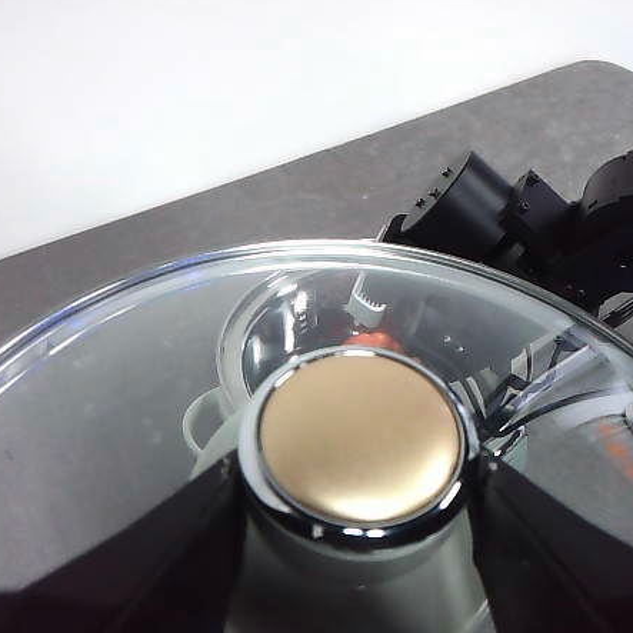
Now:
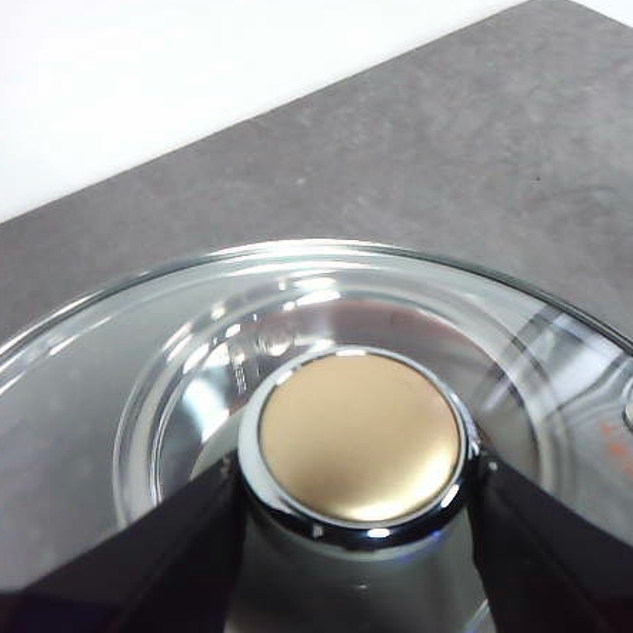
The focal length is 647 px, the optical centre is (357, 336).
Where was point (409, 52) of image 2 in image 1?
[465, 101]
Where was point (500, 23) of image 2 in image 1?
[547, 81]
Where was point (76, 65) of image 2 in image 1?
[201, 98]
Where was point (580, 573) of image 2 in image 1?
on the gripper
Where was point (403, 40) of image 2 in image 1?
[461, 92]
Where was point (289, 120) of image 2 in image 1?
[360, 150]
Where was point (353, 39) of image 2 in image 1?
[418, 88]
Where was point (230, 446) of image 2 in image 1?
moved
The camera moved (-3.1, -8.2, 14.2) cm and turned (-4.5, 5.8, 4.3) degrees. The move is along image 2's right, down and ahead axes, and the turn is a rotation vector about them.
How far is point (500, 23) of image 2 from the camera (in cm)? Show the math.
Same point in image 1: (547, 81)
Lens distortion: small
With the camera's turn undone = (547, 81) rotated by (4.5, -5.8, -4.3) degrees = (462, 16)
Disparity in x = 462 - 500 = -38 px
Pixels from centre = 462 - 357 = 105 px
Depth = (focal length · move right - pixels from centre · move ahead) / disparity = (647 · (-3.1) - 105 · 14.2) / (-38) = (-2005.7 - 1491) / (-38) = -3496.7 / (-38) = 92.0 cm
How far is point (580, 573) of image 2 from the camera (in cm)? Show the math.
Same point in image 1: it moves with the camera, so can't triangulate
Depth by eye ≈ 8.2 cm
